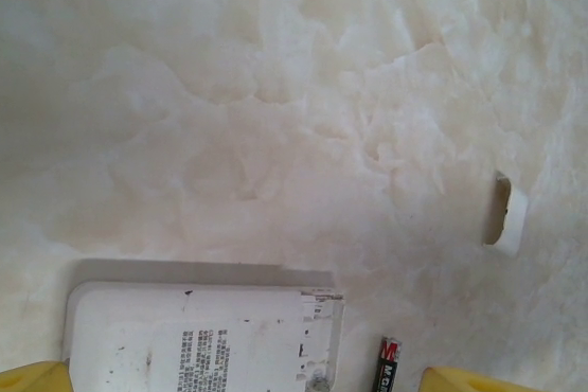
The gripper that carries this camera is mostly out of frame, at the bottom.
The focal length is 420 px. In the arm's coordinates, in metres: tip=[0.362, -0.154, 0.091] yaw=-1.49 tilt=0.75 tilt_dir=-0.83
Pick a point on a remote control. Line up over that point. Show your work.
Remote control: pixel (197, 362)
Spot straight below the gripper: (142, 330)
Offset right in the picture ≈ 0.022 m
Offset up in the picture ≈ -0.016 m
Picture right, in the arm's axes = (cos(yaw), sin(yaw)) = (cos(-1.49), sin(-1.49)) = (0.081, -0.997)
Picture up, in the arm's axes = (-sin(yaw), cos(yaw)) = (0.997, 0.081)
Move = offset right * picture right + offset up * picture up = 0.022 * (0.081, -0.997) + (-0.016) * (0.997, 0.081) = (-0.014, -0.023) m
Goal = tip + move = (0.362, -0.154) + (-0.014, -0.023) = (0.348, -0.177) m
Distance to move = sqrt((-0.014)^2 + (-0.023)^2) = 0.027 m
Lined up before moving (within 0.02 m)? 0.027 >= 0.02, so no
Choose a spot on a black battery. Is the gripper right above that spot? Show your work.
Black battery: pixel (386, 374)
Spot straight below the gripper: (142, 330)
Offset right in the picture ≈ 0.148 m
Offset up in the picture ≈ -0.049 m
Picture right, in the arm's axes = (cos(yaw), sin(yaw)) = (cos(-1.49), sin(-1.49)) = (0.081, -0.997)
Picture up, in the arm's axes = (-sin(yaw), cos(yaw)) = (0.997, 0.081)
Move = offset right * picture right + offset up * picture up = 0.148 * (0.081, -0.997) + (-0.049) * (0.997, 0.081) = (-0.037, -0.152) m
Goal = tip + move = (0.362, -0.154) + (-0.037, -0.152) = (0.325, -0.306) m
Distance to move = sqrt((-0.037)^2 + (-0.152)^2) = 0.156 m
Lined up (within 0.02 m)? 0.156 >= 0.02, so no
